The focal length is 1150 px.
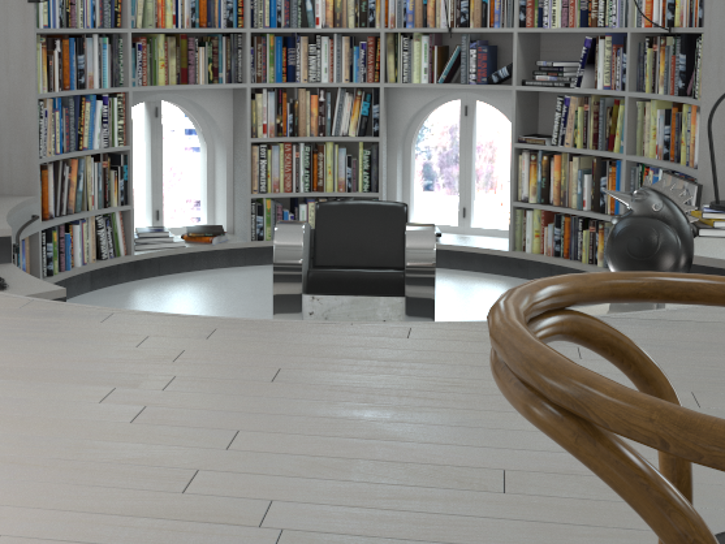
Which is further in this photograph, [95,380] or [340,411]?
[95,380]

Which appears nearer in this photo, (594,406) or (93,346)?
(594,406)

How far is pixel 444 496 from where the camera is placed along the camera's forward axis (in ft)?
8.07

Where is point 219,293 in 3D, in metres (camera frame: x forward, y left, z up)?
(7.27, 0.90, -0.14)

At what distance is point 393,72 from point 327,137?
2.12ft

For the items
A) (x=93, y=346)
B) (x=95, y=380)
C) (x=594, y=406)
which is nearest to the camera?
(x=594, y=406)

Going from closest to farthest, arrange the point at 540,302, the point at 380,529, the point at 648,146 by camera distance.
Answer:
the point at 540,302 < the point at 380,529 < the point at 648,146

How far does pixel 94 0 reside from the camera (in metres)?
7.02

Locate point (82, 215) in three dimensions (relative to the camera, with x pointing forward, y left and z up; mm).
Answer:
(7085, 1744, 348)

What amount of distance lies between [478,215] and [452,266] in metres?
23.6

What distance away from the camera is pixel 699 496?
250 centimetres

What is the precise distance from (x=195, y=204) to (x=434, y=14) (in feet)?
67.0

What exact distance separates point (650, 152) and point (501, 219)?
24.9 m

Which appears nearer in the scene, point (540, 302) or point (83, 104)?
point (540, 302)

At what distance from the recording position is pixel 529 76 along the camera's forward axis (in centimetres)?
775

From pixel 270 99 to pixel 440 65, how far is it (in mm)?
1204

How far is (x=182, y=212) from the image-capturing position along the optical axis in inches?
1083

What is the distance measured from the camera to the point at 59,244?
6.95 metres

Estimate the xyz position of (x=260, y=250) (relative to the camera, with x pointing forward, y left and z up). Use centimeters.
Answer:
(811, 71, 15)

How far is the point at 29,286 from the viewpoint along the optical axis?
5038 millimetres

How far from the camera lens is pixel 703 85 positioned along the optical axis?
19.8ft

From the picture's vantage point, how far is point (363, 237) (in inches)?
248

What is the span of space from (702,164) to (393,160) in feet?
9.08
